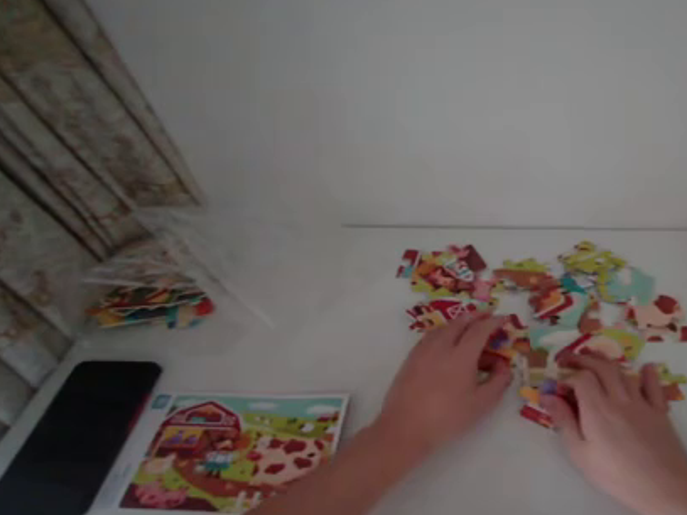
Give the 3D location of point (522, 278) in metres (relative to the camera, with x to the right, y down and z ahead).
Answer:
(0.189, 0.030, 0.533)

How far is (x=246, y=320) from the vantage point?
0.525 m

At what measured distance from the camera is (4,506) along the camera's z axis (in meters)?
0.465

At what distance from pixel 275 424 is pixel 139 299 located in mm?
233

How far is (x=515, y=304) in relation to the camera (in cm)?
50.7

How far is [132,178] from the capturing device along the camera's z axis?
2.082ft

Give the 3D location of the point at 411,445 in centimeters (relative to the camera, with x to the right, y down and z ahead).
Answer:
(4.8, 17.6, 36.6)

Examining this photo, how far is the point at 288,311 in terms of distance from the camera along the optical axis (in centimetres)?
54.0

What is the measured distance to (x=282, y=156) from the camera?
653mm

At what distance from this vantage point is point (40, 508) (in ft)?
1.521

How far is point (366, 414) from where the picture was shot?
46.3 centimetres

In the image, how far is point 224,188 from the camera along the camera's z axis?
2.131ft

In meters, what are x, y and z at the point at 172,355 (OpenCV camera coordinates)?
(-0.155, 0.124, 0.545)

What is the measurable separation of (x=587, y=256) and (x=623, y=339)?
0.451ft
